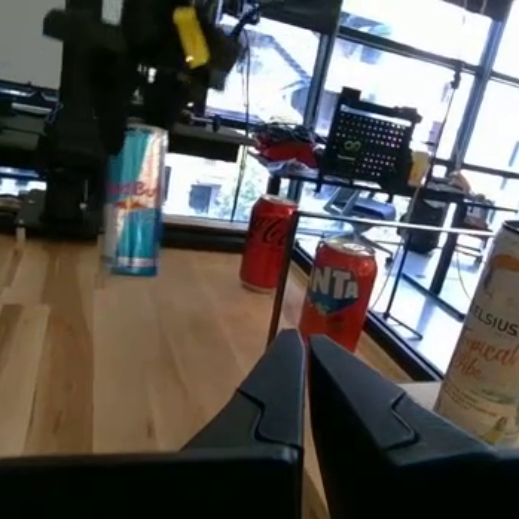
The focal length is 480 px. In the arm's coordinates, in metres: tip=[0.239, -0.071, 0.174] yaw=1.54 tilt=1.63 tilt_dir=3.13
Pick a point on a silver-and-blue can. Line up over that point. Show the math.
Silver-and-blue can: at (136, 168)
Going straight down, the gripper lands: below the picture
Offset right in the picture ≈ -0.128 m
Offset up in the picture ≈ 0.330 m
Picture right, in the arm's axes = (cos(yaw), sin(yaw)) = (cos(1.54), sin(1.54)) = (0.031, 1.000)
Picture up, in the arm's axes = (-sin(yaw), cos(yaw)) = (-1.000, 0.031)
Move = offset right × picture right + offset up × picture up = -0.128 × (0.031, 1.000) + 0.330 × (-1.000, 0.031) = (-0.334, -0.118) m
Target = tip + move = (0.239, -0.071) + (-0.334, -0.118) = (-0.095, -0.189) m
Distance to move = √((-0.334)² + (-0.118)²) = 0.354 m
Lined up to begin with (within 0.02 m)? 0.354 ≥ 0.02, so no
